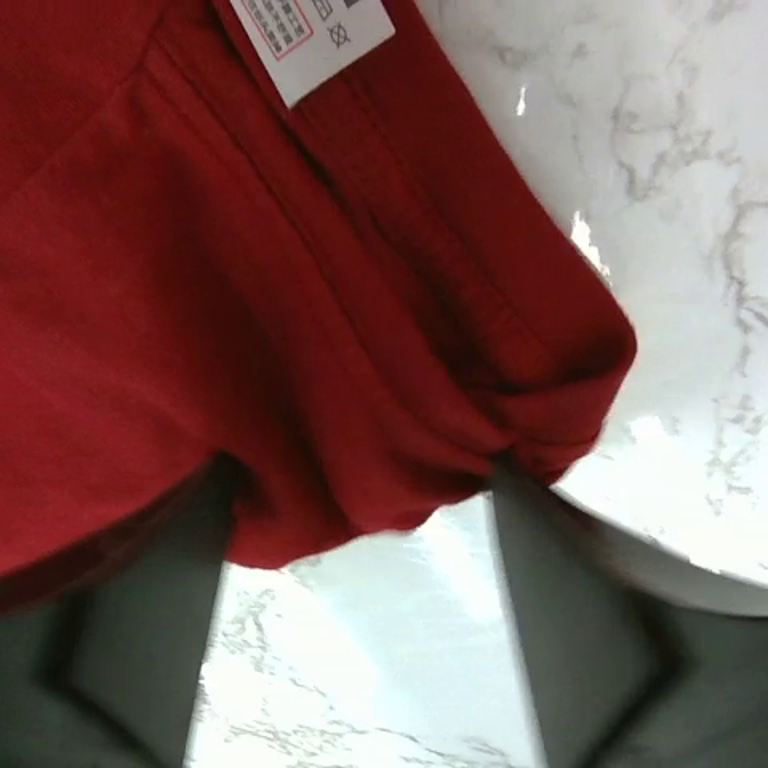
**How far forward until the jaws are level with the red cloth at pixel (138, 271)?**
0.019 metres.

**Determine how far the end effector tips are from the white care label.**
0.091 metres.

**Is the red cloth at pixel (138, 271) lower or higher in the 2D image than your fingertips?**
Higher.

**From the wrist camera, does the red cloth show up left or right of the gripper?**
Left.

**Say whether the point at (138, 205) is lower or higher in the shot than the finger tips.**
Higher.

